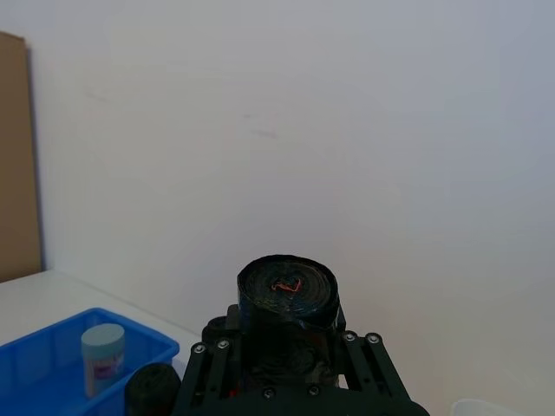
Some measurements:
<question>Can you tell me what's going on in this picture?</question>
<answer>A black gripper holds a dark rolled-up item in front of a plain pale wall, with a blue tray containing a small lidded container on a white surface to the left.</answer>
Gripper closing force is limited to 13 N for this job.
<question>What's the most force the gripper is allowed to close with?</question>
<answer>The gripper's closing force is limited to 13 N.</answer>
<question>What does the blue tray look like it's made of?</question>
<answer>It looks like it's made of plastic.</answer>
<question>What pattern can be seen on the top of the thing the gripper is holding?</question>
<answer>A spiral of wound layers</answer>
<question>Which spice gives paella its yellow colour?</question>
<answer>Saffron</answer>
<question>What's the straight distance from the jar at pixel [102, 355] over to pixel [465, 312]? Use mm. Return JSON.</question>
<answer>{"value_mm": 426}</answer>
